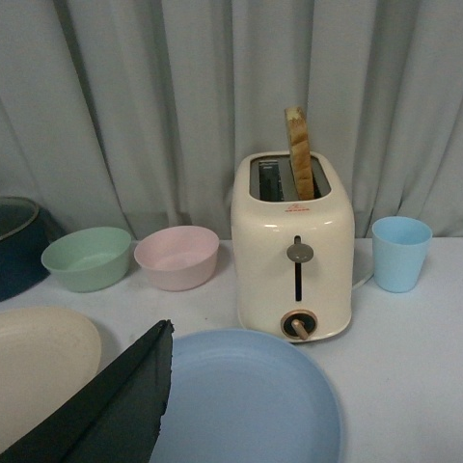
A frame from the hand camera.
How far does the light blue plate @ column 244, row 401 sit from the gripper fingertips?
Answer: Roughly 308 millimeters.
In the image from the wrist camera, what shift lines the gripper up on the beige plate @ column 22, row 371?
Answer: Translate 288 millimeters to the left and 260 millimeters down.
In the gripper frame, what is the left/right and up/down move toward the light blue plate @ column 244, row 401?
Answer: To line the gripper up with the light blue plate @ column 244, row 401 in its own frame, it should move 46 millimeters to the left and 256 millimeters down.
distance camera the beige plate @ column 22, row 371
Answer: Roughly 408 millimeters from the viewpoint.
